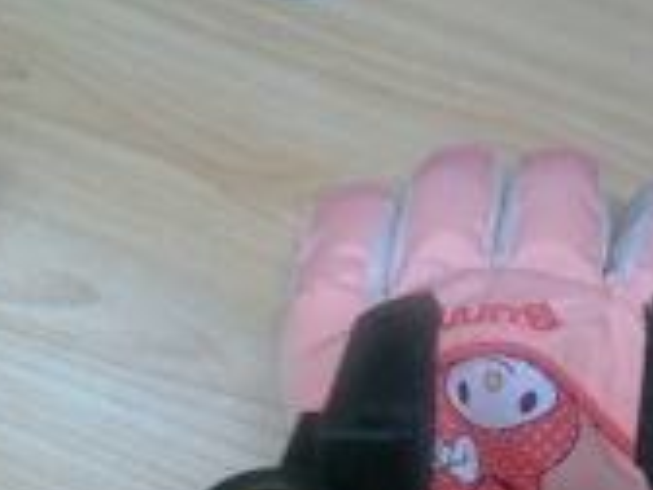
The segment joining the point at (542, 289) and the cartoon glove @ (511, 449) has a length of 4 centimeters.
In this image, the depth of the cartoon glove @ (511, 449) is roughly 16 centimeters.
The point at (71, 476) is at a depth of 21 centimeters.
